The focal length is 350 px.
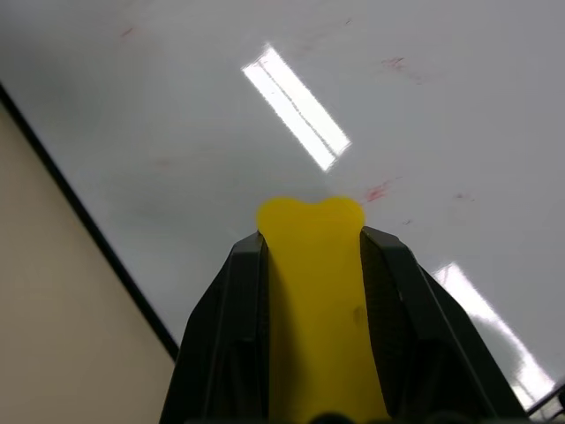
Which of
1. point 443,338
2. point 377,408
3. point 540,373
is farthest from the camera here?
point 540,373

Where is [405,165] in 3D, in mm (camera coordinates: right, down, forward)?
(43, -15, 116)

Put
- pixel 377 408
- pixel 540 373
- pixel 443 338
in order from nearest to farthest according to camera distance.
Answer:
pixel 443 338
pixel 377 408
pixel 540 373

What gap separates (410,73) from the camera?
12.0cm

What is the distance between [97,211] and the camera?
0.124m

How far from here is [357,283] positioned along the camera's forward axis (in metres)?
0.091

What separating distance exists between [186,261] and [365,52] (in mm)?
96

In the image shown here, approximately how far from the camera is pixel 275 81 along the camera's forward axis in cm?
12.5

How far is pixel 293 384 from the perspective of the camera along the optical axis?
84 millimetres

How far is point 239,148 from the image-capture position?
0.403ft

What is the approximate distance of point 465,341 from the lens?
0.062 meters

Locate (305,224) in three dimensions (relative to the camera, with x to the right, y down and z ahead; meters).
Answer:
(0.008, 0.004, 0.095)

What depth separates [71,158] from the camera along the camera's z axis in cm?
12.7

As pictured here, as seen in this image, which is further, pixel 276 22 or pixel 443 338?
pixel 276 22

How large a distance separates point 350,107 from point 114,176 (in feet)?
0.287

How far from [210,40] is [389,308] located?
113 mm

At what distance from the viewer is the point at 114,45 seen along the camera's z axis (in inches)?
5.23

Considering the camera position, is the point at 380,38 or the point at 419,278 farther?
the point at 380,38

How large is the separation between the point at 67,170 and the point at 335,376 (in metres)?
0.115

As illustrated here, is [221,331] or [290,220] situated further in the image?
[290,220]

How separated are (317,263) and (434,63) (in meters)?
0.083

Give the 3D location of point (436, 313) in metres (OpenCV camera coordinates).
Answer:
(0.030, 0.019, 0.065)
